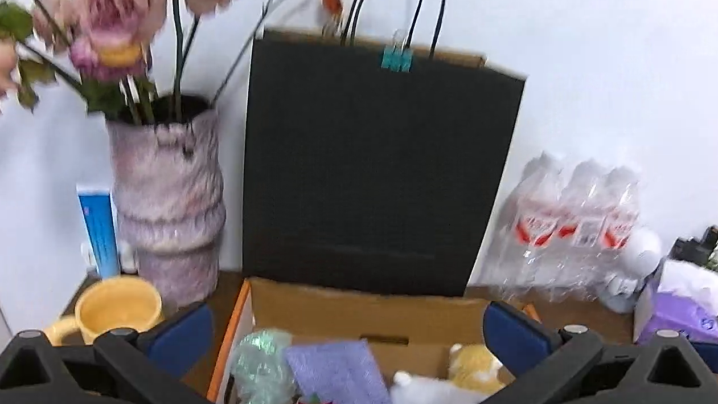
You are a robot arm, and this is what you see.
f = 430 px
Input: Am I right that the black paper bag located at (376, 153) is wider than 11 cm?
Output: yes
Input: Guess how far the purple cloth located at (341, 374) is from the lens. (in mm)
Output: approximately 374 mm
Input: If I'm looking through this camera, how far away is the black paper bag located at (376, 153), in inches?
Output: approximately 15.8 in
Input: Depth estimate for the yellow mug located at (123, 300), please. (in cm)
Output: approximately 41.3 cm
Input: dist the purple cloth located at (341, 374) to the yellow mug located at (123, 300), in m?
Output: approximately 0.250 m
